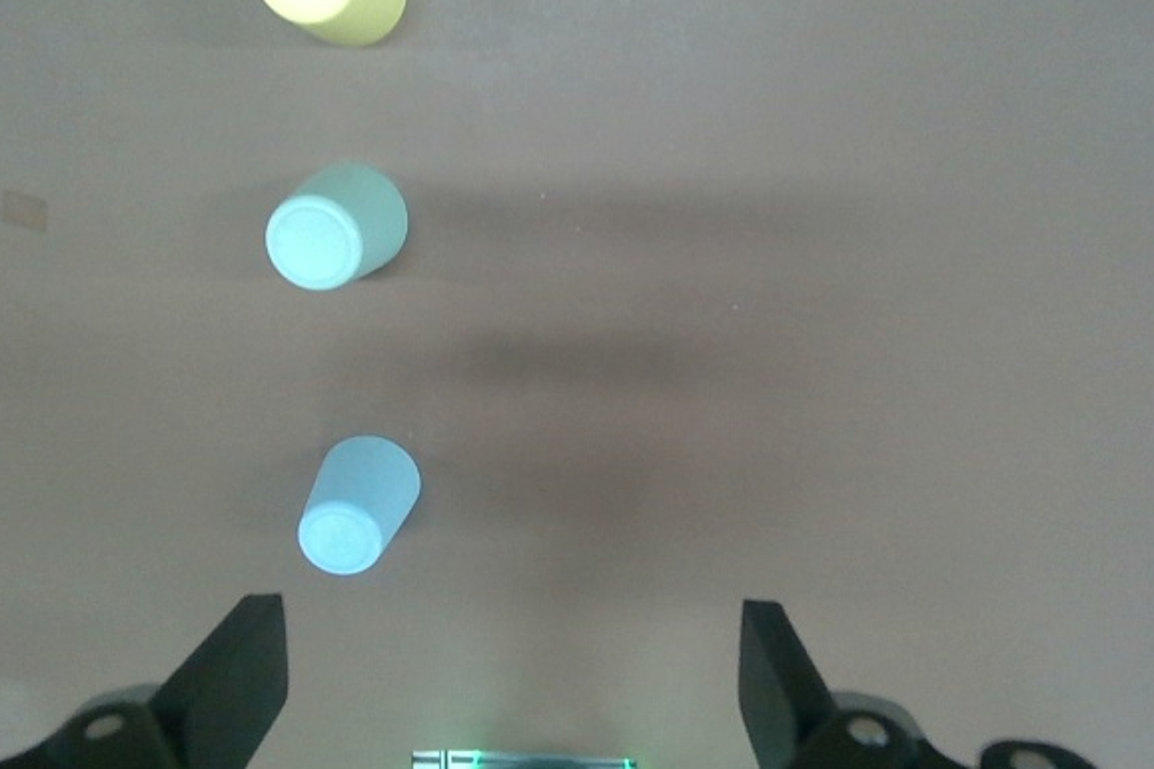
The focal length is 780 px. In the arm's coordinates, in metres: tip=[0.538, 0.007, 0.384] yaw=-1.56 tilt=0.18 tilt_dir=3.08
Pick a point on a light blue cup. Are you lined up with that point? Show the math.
Light blue cup: pixel (338, 228)
Where the gripper would land: (557, 257)
Gap right in the image ≈ -0.124 m
Gap up in the image ≈ 0.035 m
Image right, in the arm's axes = (cos(yaw), sin(yaw)) = (cos(-1.56), sin(-1.56)) = (0.011, -1.000)
Image up, in the arm's axes = (-sin(yaw), cos(yaw)) = (1.000, 0.011)
Move = gap right * image right + gap up * image up = -0.124 * (0.011, -1.000) + 0.035 * (1.000, 0.011) = (0.034, 0.124) m
Goal = tip + move = (0.538, 0.007) + (0.034, 0.124) = (0.572, 0.131) m
Distance to move = sqrt(0.034^2 + 0.124^2) = 0.129 m
Lined up (within 0.02 m)? 0.129 >= 0.02, so no
